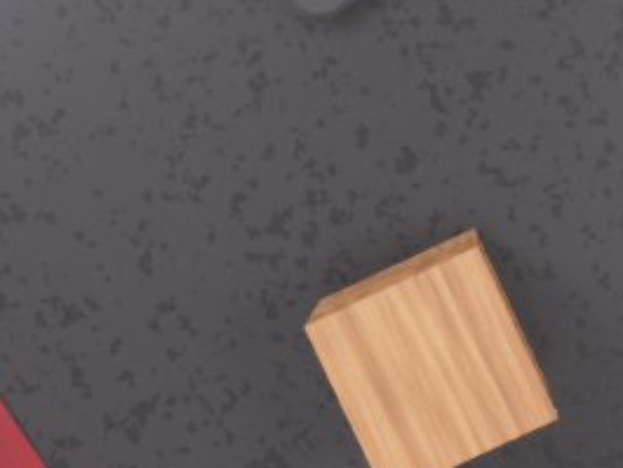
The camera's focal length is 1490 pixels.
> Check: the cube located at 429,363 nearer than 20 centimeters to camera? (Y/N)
N
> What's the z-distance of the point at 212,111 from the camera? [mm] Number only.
414
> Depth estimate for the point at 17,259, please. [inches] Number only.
16.7
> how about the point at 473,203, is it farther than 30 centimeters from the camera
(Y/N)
Y
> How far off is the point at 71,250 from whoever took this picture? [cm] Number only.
42.2
